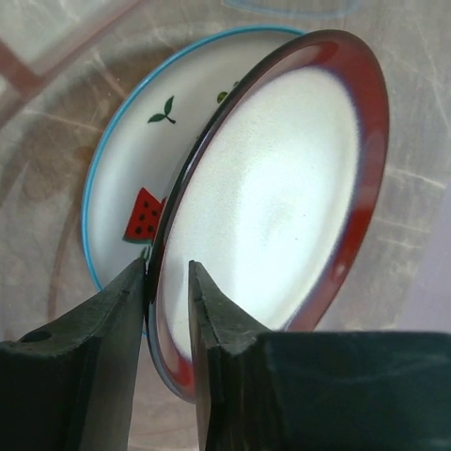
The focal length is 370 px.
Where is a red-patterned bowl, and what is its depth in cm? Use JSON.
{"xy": [275, 197], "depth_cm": 22.0}
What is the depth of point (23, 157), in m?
0.187
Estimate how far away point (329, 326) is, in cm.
35.4
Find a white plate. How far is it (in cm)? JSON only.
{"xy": [144, 141], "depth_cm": 19.6}
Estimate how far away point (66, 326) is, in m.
0.082
